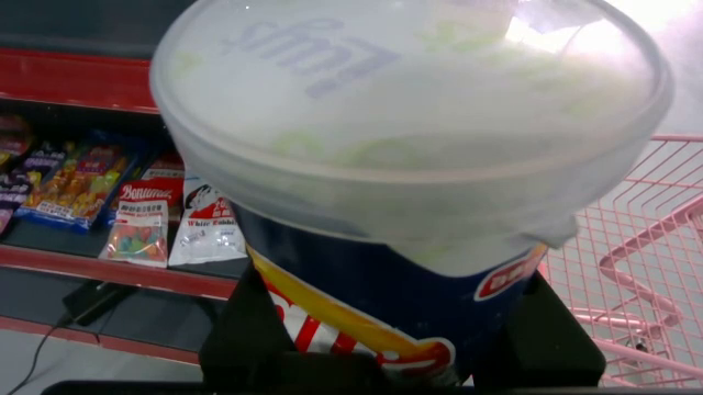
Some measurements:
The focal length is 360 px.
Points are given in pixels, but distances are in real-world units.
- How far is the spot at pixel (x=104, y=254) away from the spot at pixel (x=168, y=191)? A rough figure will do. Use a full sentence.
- The distance from the spot at pixel (x=104, y=254) to the spot at pixel (x=168, y=191) is 0.15 metres.
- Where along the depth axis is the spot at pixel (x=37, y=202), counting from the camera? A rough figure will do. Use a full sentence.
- From where the picture was taken, the spot at pixel (x=37, y=202) is about 0.68 metres away.
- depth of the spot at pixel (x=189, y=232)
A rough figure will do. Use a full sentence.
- From the lens, the spot at pixel (x=189, y=232) is about 0.63 metres away.
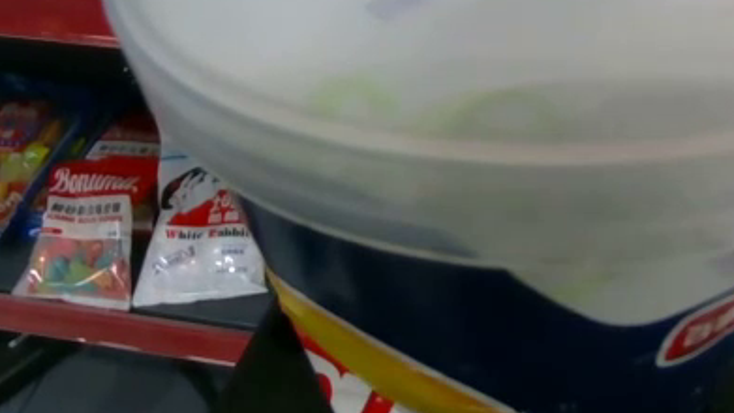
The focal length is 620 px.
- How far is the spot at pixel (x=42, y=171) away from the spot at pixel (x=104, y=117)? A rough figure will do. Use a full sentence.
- The distance from the spot at pixel (x=42, y=171) to the spot at pixel (x=104, y=117) is 0.10 metres.
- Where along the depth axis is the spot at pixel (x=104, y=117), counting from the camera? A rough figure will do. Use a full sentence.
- From where the picture was taken, the spot at pixel (x=104, y=117) is about 0.81 metres away.
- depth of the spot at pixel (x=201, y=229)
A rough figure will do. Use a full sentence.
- From the lens, the spot at pixel (x=201, y=229) is about 0.66 metres away.
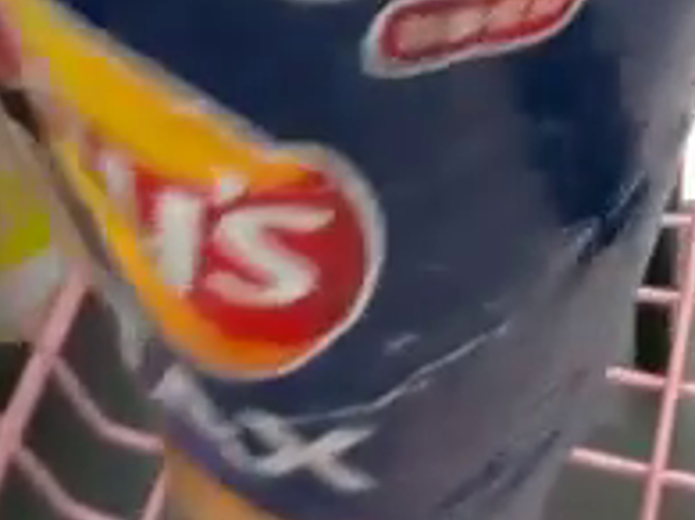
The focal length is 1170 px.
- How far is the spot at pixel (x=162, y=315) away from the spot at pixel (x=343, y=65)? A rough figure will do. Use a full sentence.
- The distance from the spot at pixel (x=162, y=315) to the spot at pixel (x=343, y=65) is 0.04 metres.
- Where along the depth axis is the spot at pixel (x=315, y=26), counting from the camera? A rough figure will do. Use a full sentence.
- From where the picture was taken, the spot at pixel (x=315, y=26) is about 0.07 metres away.
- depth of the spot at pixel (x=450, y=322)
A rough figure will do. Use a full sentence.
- From the lens, the spot at pixel (x=450, y=322) is about 0.10 metres away.
